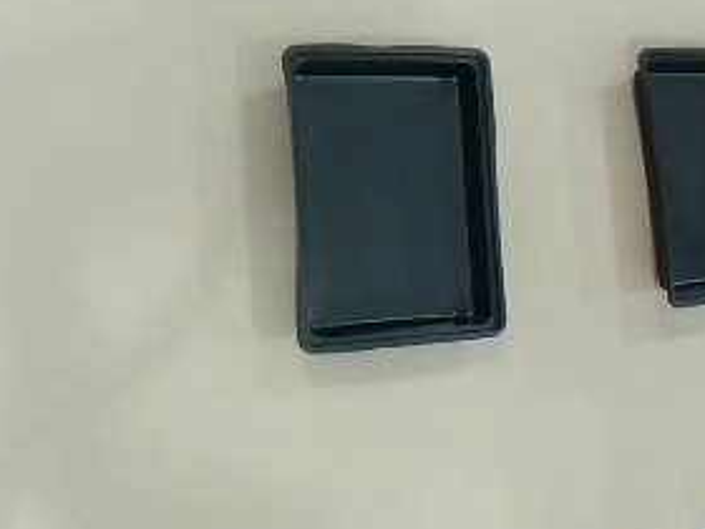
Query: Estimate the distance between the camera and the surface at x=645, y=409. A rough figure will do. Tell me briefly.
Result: Around 65 cm.
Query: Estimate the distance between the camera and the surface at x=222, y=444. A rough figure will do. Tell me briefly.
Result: Around 56 cm.
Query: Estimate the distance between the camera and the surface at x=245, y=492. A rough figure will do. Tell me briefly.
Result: Around 57 cm.
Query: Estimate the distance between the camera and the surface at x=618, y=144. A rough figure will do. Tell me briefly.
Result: Around 64 cm.
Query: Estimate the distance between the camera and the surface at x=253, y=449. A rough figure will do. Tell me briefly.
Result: Around 57 cm.
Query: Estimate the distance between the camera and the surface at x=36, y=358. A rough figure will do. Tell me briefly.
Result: Around 53 cm.
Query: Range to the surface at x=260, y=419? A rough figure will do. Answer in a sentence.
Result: The depth is 57 cm.
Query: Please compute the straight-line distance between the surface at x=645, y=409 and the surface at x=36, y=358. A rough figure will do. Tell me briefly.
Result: About 43 cm.
